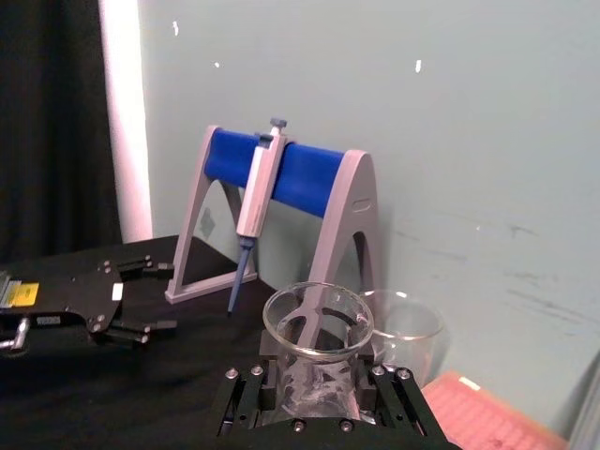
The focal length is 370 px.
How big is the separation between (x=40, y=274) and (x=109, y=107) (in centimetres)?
50.2

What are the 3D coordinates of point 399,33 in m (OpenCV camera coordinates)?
(0.111, -0.208, 0.397)

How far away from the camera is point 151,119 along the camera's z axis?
3.239 ft

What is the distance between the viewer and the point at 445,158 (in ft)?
1.25

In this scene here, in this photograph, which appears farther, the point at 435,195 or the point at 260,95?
the point at 260,95

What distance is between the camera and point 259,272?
0.69 m

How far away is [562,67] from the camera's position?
29.2cm

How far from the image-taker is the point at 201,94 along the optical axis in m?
0.75

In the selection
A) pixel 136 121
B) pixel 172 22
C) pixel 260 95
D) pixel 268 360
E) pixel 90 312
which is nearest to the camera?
pixel 268 360

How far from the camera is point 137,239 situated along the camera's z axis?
1097mm

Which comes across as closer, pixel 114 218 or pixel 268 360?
pixel 268 360

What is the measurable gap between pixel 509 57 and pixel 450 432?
13.12 inches

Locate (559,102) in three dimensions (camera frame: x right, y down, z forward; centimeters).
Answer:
(21.3, -10.0, 29.7)

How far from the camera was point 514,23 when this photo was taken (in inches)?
12.32

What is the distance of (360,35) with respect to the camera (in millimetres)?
435

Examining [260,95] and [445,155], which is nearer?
[445,155]

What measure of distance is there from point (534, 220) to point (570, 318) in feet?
0.29

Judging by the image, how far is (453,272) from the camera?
1.288 feet

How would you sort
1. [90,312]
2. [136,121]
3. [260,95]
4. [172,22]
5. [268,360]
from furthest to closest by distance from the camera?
1. [136,121]
2. [172,22]
3. [260,95]
4. [90,312]
5. [268,360]

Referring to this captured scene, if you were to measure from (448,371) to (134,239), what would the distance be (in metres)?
0.96

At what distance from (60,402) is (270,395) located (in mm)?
362

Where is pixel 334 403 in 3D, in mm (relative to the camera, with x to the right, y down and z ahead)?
(14, 68, 140)

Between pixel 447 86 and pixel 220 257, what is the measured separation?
545 millimetres
